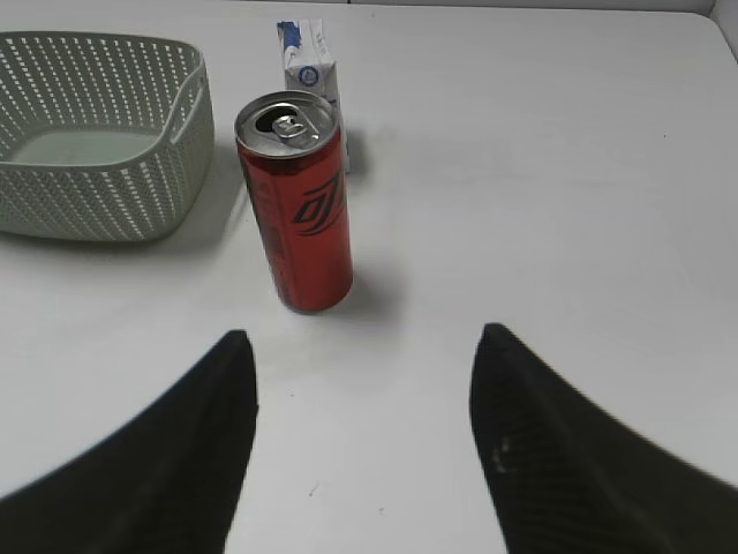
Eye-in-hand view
### how far forward along the tool axis is the can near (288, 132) relative to the finger tips
I need it in cm. Digits only.
18.6

### how to center the jaws on the can? left or right, up or down, how much
I need it in cm. Digits only. Count right and up as positive.
-3.5, 1.2

